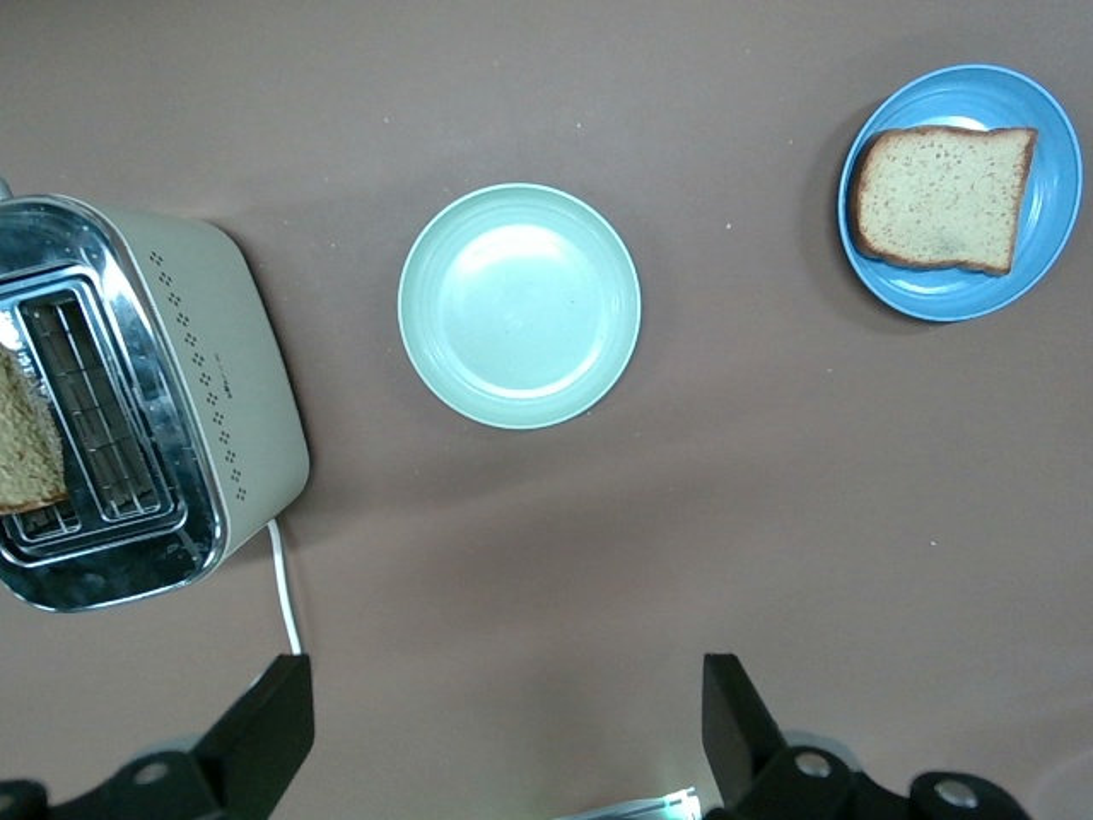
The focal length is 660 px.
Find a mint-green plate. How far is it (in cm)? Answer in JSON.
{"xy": [520, 306], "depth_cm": 55.8}
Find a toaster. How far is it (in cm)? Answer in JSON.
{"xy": [222, 393], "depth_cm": 44.1}
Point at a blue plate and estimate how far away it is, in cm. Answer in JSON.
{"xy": [957, 294], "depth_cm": 55.9}
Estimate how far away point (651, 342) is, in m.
0.572
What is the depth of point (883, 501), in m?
0.604
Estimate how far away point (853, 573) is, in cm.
61.7
